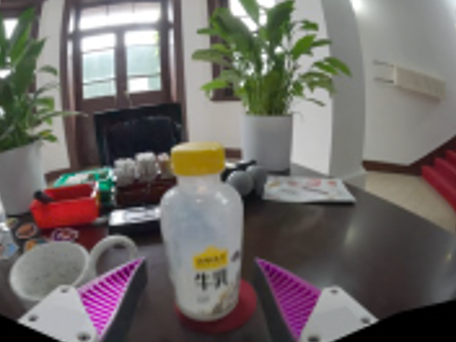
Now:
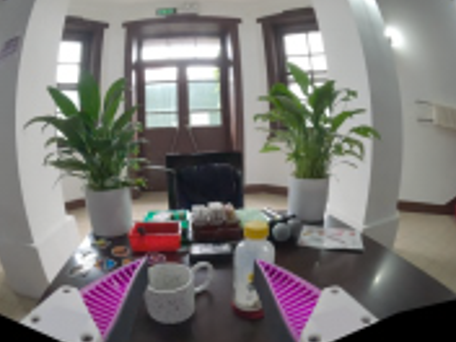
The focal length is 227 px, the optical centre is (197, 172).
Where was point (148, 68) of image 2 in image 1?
[86, 37]
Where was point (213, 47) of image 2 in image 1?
[154, 11]
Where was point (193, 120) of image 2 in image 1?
[131, 86]
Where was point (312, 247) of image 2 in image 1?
[284, 201]
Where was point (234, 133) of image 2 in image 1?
[175, 96]
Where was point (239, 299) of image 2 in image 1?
[185, 301]
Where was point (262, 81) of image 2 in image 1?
[205, 42]
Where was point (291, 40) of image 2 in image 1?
[237, 1]
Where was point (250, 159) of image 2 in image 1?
[193, 122]
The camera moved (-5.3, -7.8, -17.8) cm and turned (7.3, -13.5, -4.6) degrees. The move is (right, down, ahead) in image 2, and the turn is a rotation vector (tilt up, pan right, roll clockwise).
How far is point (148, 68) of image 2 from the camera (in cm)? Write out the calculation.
Match in image 1: (86, 37)
Lens distortion: too large to triangulate
Depth by eye ≈ 353.9 cm
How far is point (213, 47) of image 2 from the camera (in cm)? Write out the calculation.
Match in image 1: (154, 11)
Lens distortion: too large to triangulate
Depth by eye ≈ 355.0 cm
